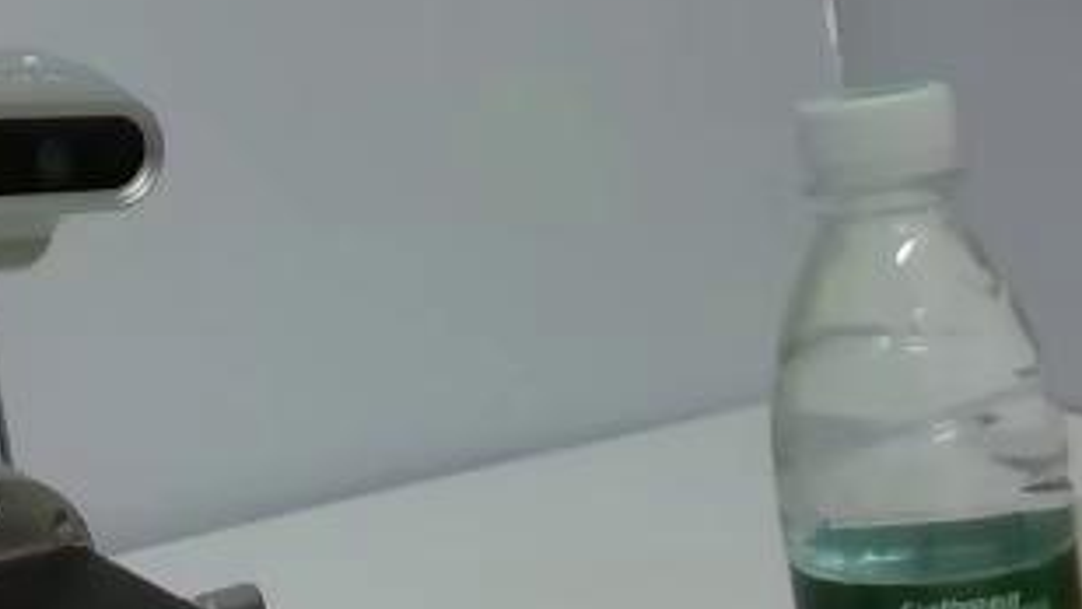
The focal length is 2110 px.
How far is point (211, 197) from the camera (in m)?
0.873
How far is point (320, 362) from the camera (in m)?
0.894
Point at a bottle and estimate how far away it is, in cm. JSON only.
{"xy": [919, 428], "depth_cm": 42.0}
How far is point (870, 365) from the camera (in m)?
0.425
